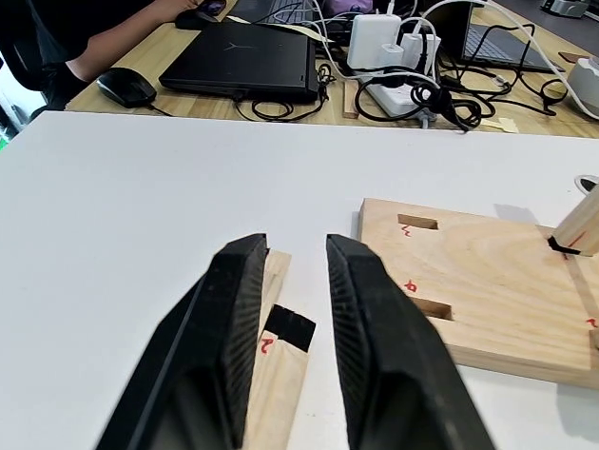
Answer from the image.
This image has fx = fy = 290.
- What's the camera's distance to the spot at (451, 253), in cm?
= 24.8
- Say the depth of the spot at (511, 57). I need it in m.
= 0.681
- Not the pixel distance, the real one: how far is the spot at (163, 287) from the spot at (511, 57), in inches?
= 34.2
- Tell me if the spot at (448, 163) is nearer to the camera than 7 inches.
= no
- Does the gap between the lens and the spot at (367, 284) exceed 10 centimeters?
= no
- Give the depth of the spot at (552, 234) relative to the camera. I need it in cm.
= 26.3
